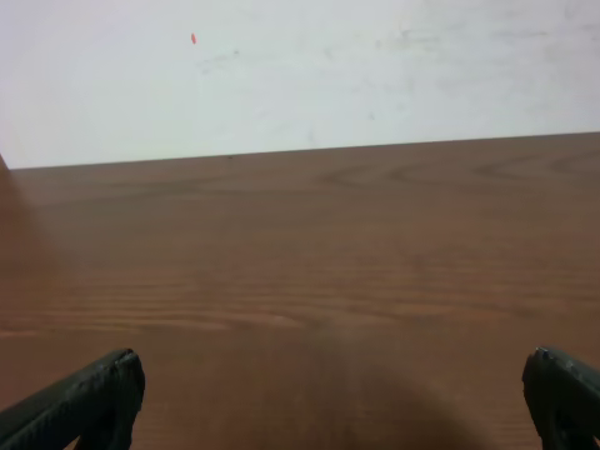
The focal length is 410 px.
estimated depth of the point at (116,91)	608 mm
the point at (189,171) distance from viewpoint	602 mm
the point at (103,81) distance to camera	602 mm
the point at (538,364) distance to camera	86 mm
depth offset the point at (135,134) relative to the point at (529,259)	294 mm
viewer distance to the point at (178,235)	461 mm
